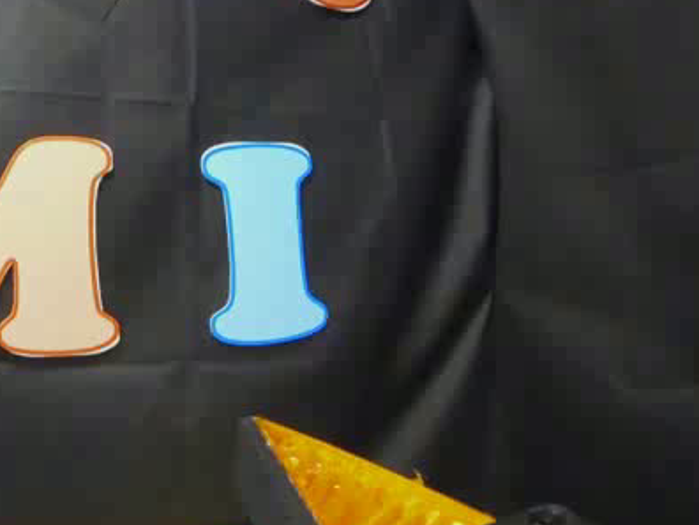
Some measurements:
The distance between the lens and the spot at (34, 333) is 587 mm.
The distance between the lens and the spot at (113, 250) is 655 mm.
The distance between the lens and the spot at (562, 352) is 897 mm.
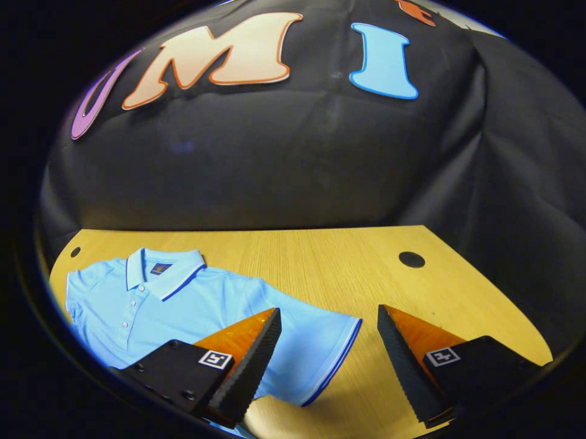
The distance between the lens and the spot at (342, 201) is 413 mm.
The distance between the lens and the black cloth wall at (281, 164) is 356 mm.
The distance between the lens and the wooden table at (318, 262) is 310 mm.
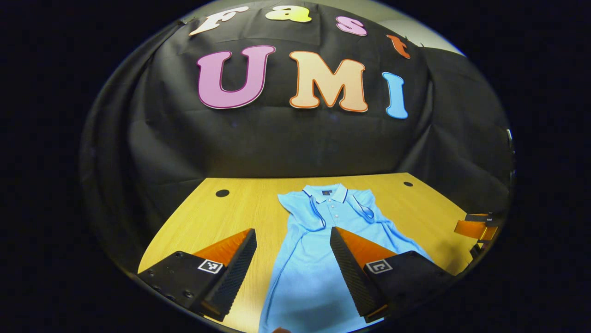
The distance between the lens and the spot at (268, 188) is 532 mm.
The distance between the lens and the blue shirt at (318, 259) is 247 mm.
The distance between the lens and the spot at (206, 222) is 333 mm.
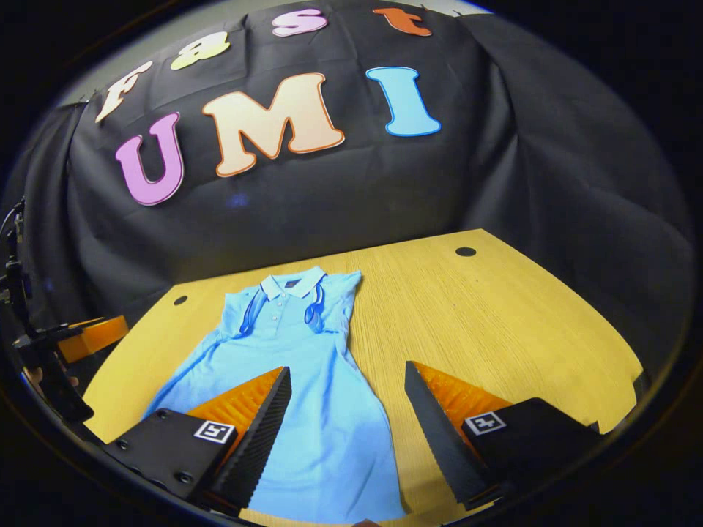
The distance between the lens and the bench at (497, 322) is 316 mm.
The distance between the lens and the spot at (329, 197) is 615 mm.
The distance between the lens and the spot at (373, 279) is 522 mm.
